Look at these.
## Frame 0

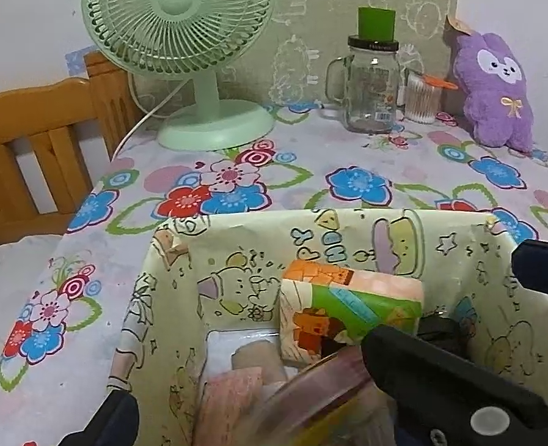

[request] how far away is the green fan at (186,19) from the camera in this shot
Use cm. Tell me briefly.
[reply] The camera is 35.1 cm from the green fan at (186,19).
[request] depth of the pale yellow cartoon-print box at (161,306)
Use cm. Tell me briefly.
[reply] I'd say 16.3 cm.
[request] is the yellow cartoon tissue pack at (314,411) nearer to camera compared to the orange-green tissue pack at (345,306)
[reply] yes
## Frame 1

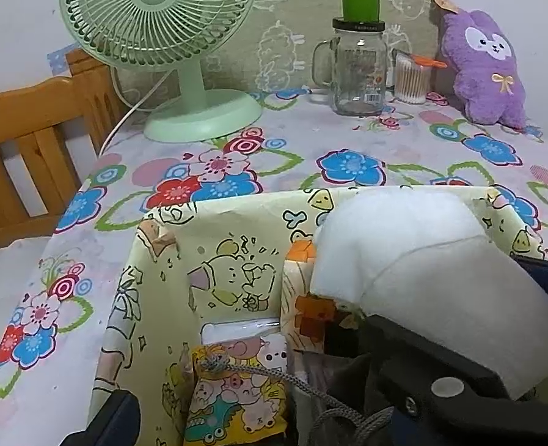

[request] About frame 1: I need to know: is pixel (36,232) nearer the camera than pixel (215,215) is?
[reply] no
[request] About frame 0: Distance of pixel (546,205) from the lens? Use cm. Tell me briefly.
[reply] Approximately 38.7 cm.
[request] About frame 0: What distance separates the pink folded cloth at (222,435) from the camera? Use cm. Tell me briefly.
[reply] I'd say 15.7 cm.
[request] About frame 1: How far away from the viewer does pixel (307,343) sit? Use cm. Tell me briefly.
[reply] The depth is 18.4 cm.
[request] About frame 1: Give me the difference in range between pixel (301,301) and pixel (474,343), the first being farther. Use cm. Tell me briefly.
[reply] Something like 8.3 cm.
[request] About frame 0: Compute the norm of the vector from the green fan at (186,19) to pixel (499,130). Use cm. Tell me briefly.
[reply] Straight line: 46.6 cm.
